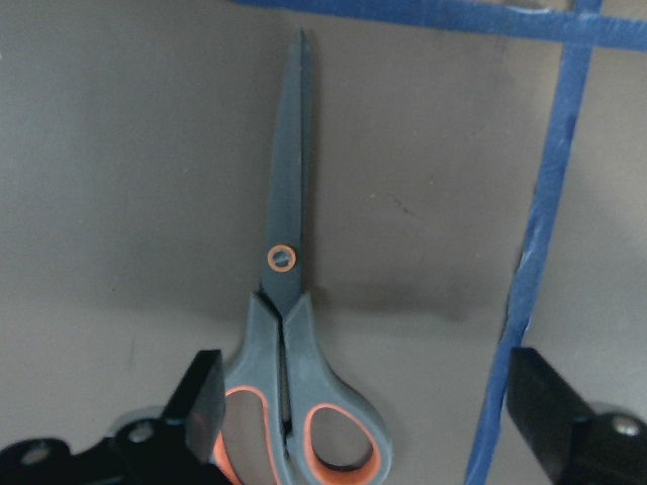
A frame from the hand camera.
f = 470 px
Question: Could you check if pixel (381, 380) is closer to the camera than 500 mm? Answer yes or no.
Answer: yes

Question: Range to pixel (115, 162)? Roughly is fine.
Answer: 176 mm

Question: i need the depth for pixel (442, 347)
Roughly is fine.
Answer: 190 mm

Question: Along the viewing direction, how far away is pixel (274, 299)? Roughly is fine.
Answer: 181 mm

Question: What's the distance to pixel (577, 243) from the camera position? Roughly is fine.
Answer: 179 mm

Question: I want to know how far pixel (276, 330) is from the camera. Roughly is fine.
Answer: 182 mm

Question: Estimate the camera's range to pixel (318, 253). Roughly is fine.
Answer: 182 mm

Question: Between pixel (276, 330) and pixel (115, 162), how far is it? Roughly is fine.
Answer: 87 mm

